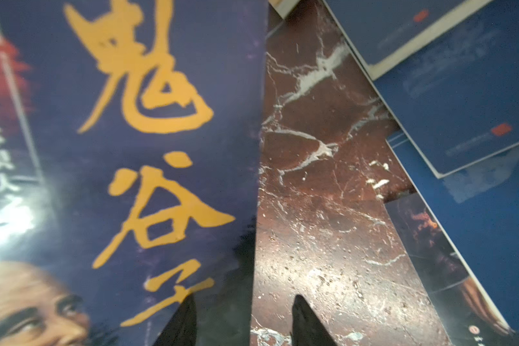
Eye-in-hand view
If this image were a map with north pointing up, which of the navy book at (470, 95) or the labelled book at (388, 22) would lie further north?
Answer:
the labelled book
Pushing the navy book at (470, 95) away from the labelled book at (388, 22): right or left, camera view?
Answer:
right
Suppose a detector swapped the horizontal pixel positions of the labelled book at (388, 22) and the navy book at (470, 95), with x growing rightward. Would the x-value it gives the labelled book at (388, 22) be too large or too small?
Answer:
too large
